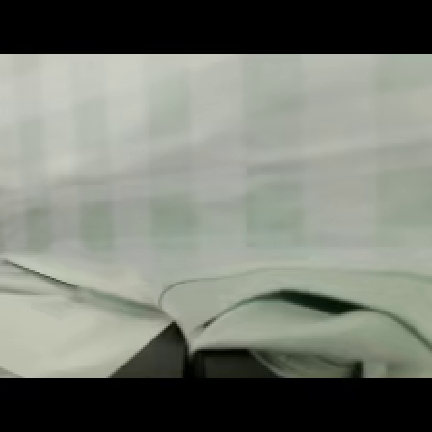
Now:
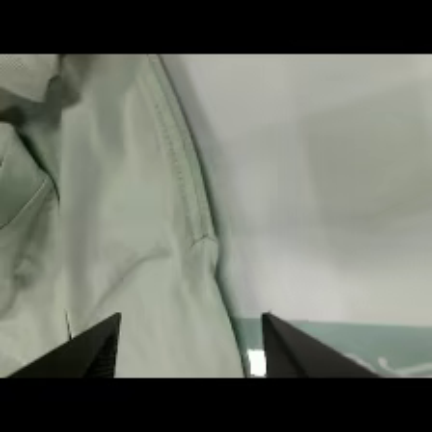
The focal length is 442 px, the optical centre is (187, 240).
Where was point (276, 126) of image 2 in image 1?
out of view
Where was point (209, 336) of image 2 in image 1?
out of view
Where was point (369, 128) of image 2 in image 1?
out of view
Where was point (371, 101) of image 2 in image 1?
out of view
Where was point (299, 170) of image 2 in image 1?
out of view
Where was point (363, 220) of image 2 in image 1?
out of view
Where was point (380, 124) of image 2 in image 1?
out of view
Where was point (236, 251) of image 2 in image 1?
out of view
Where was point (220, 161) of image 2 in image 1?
out of view
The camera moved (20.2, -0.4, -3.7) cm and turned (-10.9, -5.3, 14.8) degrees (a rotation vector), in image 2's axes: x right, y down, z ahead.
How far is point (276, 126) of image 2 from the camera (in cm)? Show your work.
In image 1: out of view, so can't triangulate
Depth ≈ 16.6 cm
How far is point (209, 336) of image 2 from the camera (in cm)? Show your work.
In image 1: out of view, so can't triangulate
Depth ≈ 23.5 cm
